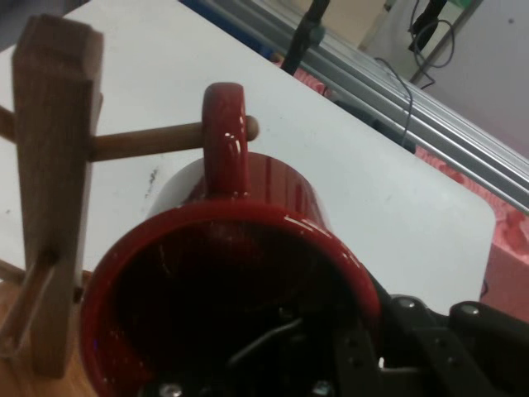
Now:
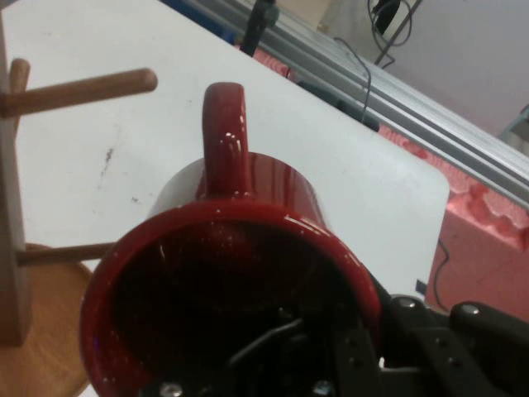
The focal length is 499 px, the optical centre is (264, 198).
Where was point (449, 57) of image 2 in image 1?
[491, 81]
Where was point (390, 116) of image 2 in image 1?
[430, 139]
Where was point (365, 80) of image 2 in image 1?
[407, 102]
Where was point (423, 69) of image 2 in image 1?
[464, 91]
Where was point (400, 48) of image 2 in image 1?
[441, 69]
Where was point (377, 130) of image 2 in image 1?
[413, 152]
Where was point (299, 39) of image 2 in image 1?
[340, 58]
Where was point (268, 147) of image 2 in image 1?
[311, 172]
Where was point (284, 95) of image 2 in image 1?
[327, 117]
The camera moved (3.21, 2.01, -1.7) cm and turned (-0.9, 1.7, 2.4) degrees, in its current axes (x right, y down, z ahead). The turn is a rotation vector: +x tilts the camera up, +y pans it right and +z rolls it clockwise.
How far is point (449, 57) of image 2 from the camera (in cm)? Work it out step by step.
In image 1: (491, 81)
Lens distortion: small
With the camera's turn undone = (491, 81) rotated by (0.9, -1.7, -2.4) degrees = (469, 65)
Disparity in x = 469 - 449 = 20 px
Pixels from centre = 469 - 264 = 205 px
Depth = (focal length × move right - pixels from centre × move ahead) / disparity = (499 × 3.21 - 205 × (-1.7)) / 20 = (1601.79 - (-348.5)) / 20 = 1950.29 / 20 = 97.5 cm
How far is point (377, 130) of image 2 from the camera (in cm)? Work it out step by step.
In image 1: (413, 152)
Lens distortion: small
With the camera's turn undone = (413, 152) rotated by (0.9, -1.7, -2.4) degrees = (395, 139)
Disparity in x = 395 - 377 = 18 px
Pixels from centre = 395 - 264 = 131 px
Depth = (focal length × move right - pixels from centre × move ahead) / disparity = (499 × 3.21 - 131 × (-1.7)) / 18 = (1601.79 - (-222.7)) / 18 = 1824.49 / 18 = 101.4 cm
